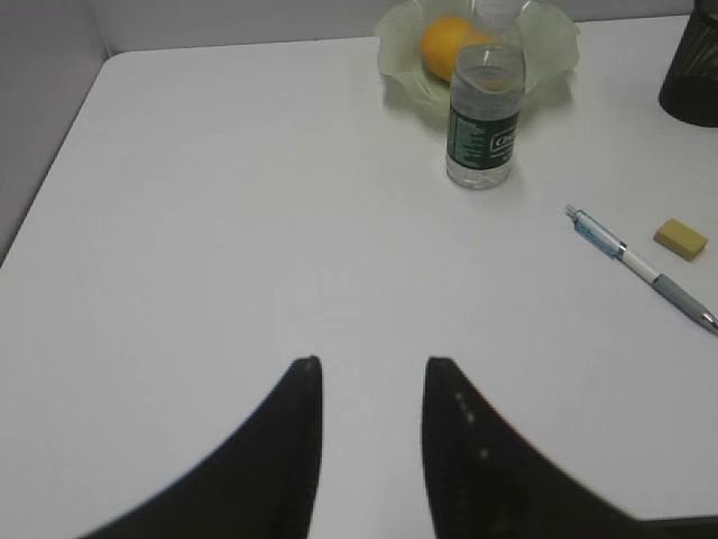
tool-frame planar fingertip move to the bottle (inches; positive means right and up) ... 3.7, 1.8
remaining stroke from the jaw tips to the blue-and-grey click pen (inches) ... 13.1
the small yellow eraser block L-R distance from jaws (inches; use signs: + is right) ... 9.7
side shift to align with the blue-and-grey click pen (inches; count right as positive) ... 7.2
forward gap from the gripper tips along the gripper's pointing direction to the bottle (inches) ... 13.5
